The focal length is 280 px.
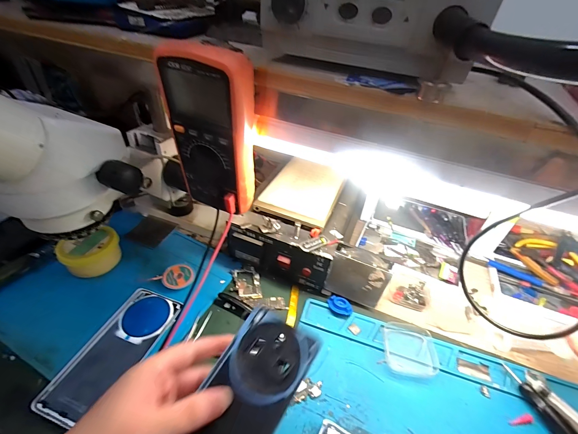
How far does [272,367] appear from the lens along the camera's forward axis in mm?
234

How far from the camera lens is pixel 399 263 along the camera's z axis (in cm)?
50.4

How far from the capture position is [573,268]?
0.475 metres

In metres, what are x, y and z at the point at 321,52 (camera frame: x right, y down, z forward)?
(0.031, -0.155, 0.266)

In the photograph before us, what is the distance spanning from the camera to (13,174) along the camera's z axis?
0.251 metres

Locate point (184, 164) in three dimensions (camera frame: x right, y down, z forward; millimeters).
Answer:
(-122, -62, 329)

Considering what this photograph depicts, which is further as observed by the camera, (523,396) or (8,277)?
(8,277)

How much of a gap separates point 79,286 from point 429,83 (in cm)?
51.2

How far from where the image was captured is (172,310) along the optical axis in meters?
0.392

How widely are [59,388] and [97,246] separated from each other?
0.185 meters

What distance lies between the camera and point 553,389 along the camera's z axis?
351 mm

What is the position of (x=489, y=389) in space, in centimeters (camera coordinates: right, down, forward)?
(24.8, 21.2, 34.6)

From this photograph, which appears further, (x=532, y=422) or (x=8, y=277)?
(x=8, y=277)

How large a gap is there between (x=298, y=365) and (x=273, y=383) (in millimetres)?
23

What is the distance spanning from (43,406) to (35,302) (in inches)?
6.29

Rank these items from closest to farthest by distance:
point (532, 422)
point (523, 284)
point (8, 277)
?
point (532, 422)
point (8, 277)
point (523, 284)

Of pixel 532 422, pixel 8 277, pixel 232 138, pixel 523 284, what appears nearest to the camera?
pixel 232 138

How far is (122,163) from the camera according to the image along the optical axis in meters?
0.298

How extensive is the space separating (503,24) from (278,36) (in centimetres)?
30.4

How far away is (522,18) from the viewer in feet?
1.117

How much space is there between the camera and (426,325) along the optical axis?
417 mm

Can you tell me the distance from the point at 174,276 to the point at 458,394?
407 millimetres

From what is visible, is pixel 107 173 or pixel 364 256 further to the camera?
pixel 364 256
